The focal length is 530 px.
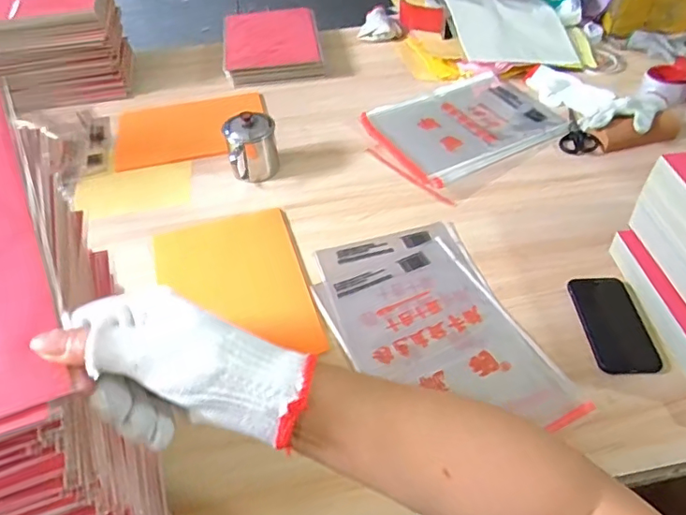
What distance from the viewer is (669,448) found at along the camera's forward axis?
587mm

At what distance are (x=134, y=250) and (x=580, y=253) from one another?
705 millimetres

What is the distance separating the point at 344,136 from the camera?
1061mm

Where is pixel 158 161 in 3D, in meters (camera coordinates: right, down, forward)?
(-0.352, -0.183, 1.007)

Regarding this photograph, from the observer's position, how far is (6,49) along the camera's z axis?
1.092 meters

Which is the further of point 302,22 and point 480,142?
point 302,22

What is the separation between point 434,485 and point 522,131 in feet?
2.871

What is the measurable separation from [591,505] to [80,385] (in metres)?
0.284

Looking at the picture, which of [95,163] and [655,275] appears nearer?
[655,275]

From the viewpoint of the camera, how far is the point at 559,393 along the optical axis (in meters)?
0.635

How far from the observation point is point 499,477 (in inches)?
11.43

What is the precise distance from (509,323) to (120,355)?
55.4 centimetres

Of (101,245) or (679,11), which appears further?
(679,11)

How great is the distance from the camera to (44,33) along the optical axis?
110.4cm

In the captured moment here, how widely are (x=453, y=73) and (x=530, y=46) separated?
202 millimetres

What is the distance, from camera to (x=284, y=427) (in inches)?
11.30

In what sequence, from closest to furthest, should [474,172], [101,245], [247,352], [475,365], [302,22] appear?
[247,352]
[475,365]
[101,245]
[474,172]
[302,22]

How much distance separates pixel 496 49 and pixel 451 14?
0.470 feet

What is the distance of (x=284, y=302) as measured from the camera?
29.84 inches

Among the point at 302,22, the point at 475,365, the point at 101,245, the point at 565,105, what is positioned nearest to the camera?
the point at 475,365

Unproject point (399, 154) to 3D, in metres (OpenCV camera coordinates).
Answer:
(0.106, -0.193, 0.993)

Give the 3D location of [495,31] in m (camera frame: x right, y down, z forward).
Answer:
(0.358, -0.531, 1.238)

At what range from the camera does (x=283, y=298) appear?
76.4 cm
